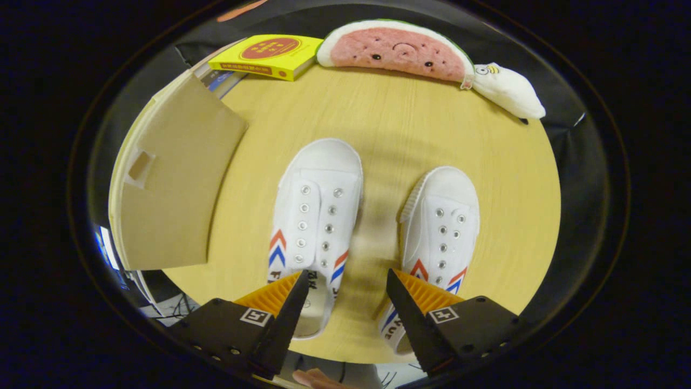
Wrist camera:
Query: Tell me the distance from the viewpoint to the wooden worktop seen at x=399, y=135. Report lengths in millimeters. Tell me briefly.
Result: The depth is 213 millimeters.
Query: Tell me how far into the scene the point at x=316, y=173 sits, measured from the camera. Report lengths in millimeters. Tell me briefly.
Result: Approximately 163 millimeters.
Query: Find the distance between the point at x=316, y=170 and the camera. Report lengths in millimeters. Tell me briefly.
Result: That's 163 millimeters.
